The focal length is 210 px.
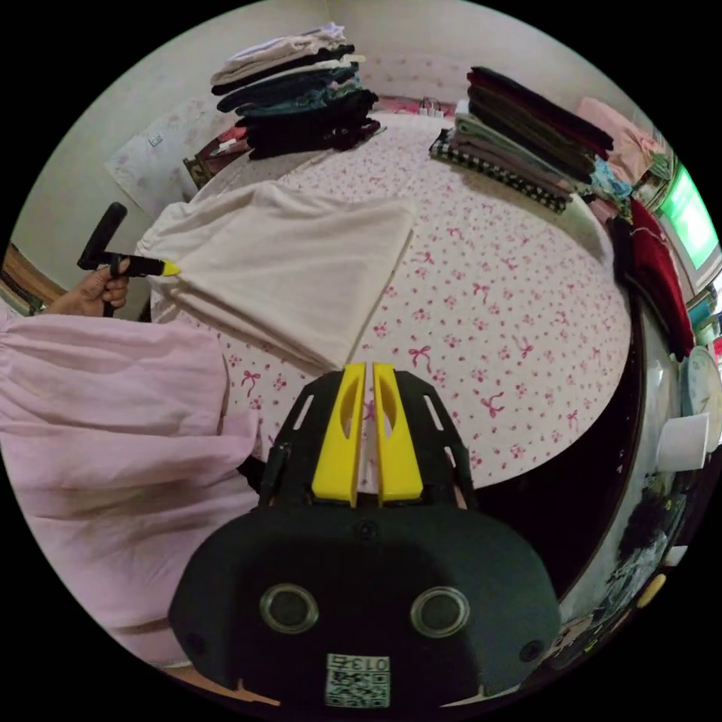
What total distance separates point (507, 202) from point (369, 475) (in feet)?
1.937

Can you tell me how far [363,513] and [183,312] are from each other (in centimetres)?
43.9

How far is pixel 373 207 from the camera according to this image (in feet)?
1.078

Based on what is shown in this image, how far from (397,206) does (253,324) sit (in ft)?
1.039

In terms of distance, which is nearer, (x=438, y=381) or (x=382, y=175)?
(x=438, y=381)

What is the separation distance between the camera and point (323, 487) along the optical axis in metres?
0.059

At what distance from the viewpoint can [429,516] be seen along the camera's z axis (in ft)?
0.148

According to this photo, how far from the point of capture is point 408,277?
0.915 feet

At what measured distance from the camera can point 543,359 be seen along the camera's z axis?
0.230 metres

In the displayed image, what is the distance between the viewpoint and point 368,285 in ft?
0.899

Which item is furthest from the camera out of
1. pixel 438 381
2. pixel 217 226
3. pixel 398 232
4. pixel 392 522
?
pixel 217 226

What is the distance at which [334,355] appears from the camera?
244 millimetres

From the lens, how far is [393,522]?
1.76 inches

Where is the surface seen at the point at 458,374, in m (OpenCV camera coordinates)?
(0.117, 0.016, 0.236)

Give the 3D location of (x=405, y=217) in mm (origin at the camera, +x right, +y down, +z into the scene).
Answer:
(73, -240, 306)

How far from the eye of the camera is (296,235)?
0.314m

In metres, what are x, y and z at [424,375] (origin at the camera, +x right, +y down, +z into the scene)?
(0.074, 0.017, 0.240)

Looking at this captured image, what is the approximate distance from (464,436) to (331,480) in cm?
20.8

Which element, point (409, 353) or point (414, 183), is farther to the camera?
point (414, 183)

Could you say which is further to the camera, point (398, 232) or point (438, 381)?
point (398, 232)

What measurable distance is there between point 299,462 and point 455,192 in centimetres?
52.3

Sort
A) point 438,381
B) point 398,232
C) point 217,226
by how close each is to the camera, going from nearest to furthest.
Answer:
point 438,381 < point 398,232 < point 217,226

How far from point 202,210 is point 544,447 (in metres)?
0.797
